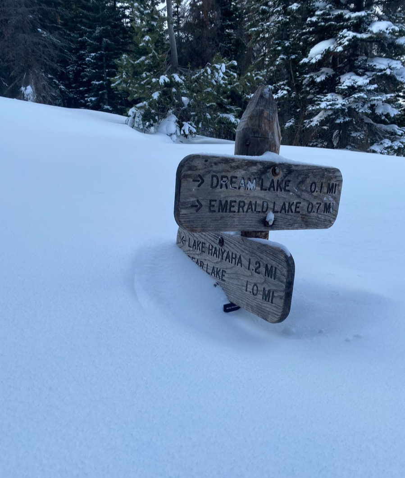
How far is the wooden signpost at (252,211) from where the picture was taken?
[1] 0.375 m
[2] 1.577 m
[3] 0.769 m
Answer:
[2]
